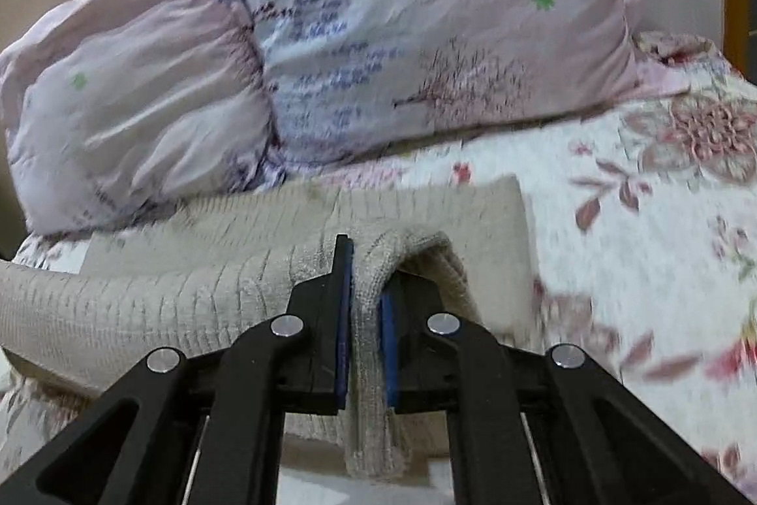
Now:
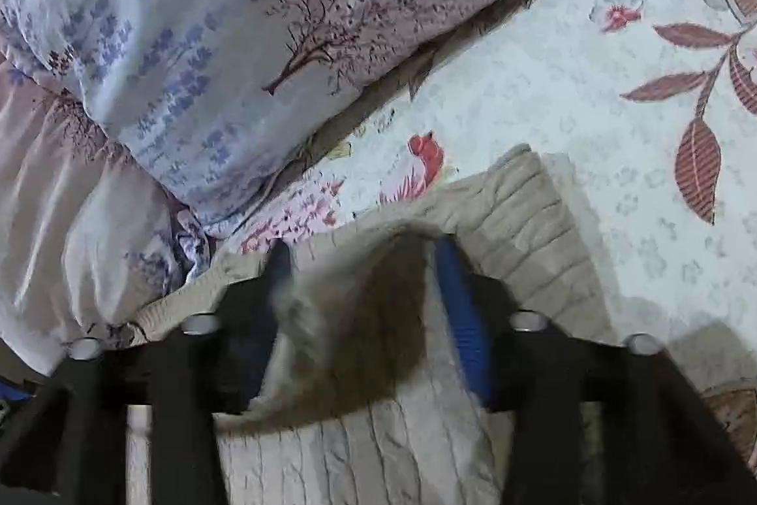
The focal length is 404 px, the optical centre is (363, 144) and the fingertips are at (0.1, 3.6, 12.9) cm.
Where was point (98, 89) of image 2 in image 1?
[290, 44]
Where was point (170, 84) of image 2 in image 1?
[344, 70]
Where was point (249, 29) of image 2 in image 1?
[406, 68]
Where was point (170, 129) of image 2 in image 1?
[322, 93]
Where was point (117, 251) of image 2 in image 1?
[220, 145]
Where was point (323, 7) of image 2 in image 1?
[447, 79]
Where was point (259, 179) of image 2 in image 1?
[348, 151]
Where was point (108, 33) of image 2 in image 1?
[325, 20]
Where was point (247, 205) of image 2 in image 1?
[328, 162]
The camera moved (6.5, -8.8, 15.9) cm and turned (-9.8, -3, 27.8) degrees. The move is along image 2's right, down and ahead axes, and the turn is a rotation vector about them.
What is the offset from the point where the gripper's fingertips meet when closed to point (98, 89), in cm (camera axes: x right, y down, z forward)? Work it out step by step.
Same point in image 1: (290, 44)
Lens distortion: too large to triangulate
Depth ≈ 22.3 cm
Right of the camera ≈ -17.5 cm
Down from the camera ≈ -3.6 cm
Offset = (right, down, depth) - fingertips = (-17.5, -3.6, 22.3) - (0.1, 3.6, 12.9) = (-17.6, -7.2, 9.4) cm
Between the fingers? no
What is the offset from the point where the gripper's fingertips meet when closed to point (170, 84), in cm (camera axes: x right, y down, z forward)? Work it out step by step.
Same point in image 1: (344, 70)
Lens distortion: too large to triangulate
Depth ≈ 21.4 cm
Right of the camera ≈ -11.2 cm
Down from the camera ≈ -3.5 cm
Offset = (right, down, depth) - fingertips = (-11.2, -3.5, 21.4) - (0.1, 3.6, 12.9) = (-11.3, -7.1, 8.5) cm
Between the fingers? no
